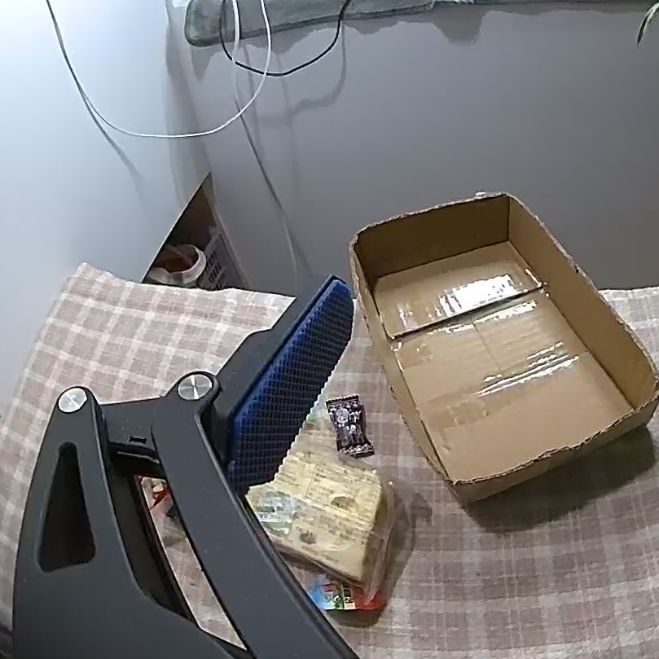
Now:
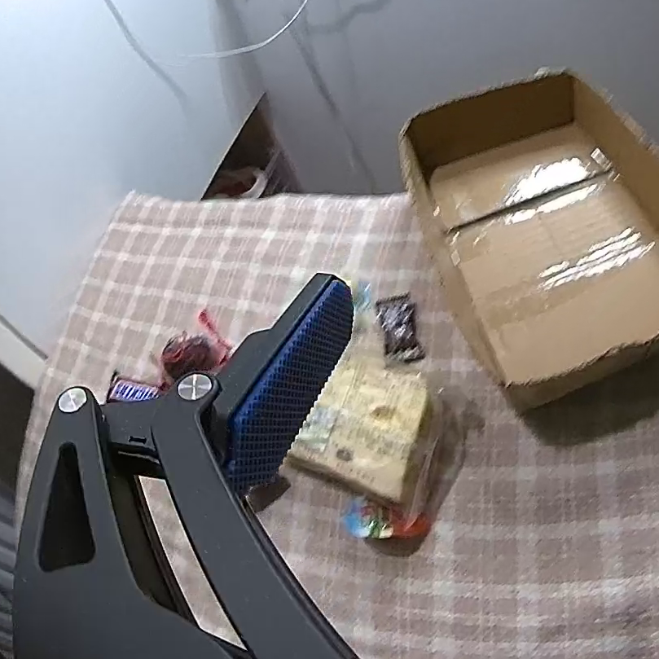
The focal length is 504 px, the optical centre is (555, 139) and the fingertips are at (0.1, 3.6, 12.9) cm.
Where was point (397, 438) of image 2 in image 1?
[357, 525]
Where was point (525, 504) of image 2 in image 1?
[472, 583]
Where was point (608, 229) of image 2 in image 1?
[539, 342]
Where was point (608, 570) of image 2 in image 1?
[550, 638]
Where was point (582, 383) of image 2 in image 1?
[519, 480]
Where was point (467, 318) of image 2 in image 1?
[413, 419]
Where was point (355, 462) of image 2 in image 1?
[318, 545]
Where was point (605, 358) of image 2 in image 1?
[540, 460]
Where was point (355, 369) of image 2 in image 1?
[315, 463]
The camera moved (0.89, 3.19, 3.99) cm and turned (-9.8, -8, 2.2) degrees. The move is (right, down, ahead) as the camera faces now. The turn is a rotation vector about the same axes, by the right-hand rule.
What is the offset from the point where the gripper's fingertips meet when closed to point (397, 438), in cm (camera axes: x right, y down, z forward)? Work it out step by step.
Match in image 1: (357, 525)
Lens distortion: too large to triangulate
Estimated depth ≈ 23.5 cm
Right of the camera ≈ -8.8 cm
Down from the camera ≈ 16.7 cm
From the fingertips = (right, down, depth) − fingertips = (-8.8, 16.7, 23.5) − (0.1, 3.6, 12.9) = (-8.9, 13.1, 10.6) cm
Is that point where the fingertips would close? no
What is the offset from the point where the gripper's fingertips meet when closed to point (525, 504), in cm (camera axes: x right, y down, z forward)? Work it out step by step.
Match in image 1: (472, 583)
Lens distortion: too large to triangulate
Estimated depth ≈ 23.6 cm
Right of the camera ≈ -1.8 cm
Down from the camera ≈ 21.3 cm
From the fingertips = (right, down, depth) − fingertips = (-1.8, 21.3, 23.6) − (0.1, 3.6, 12.9) = (-1.9, 17.7, 10.7) cm
Is that point where the fingertips would close? no
